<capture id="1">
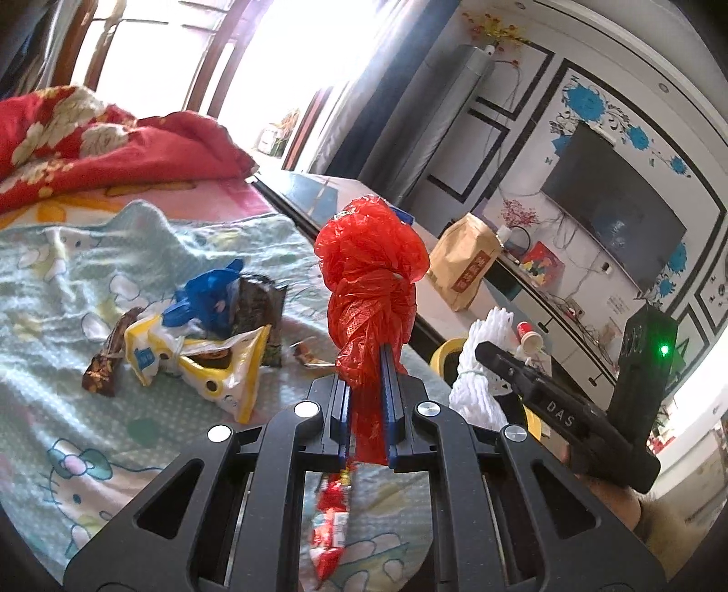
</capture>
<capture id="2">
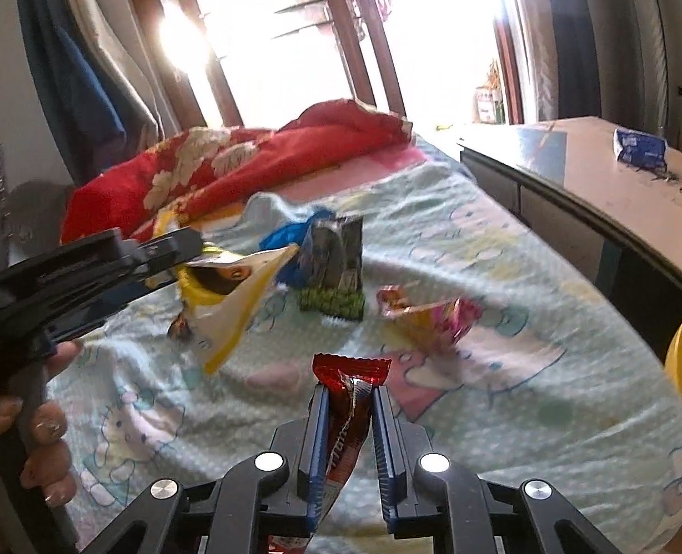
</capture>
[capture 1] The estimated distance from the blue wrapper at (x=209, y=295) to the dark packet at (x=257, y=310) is 4 cm.
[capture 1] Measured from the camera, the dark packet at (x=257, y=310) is 22 cm away.
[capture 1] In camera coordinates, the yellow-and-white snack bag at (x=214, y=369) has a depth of 17 cm.
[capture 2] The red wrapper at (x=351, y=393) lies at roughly 11 cm from the camera.
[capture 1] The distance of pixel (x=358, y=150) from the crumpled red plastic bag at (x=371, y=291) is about 201 cm.
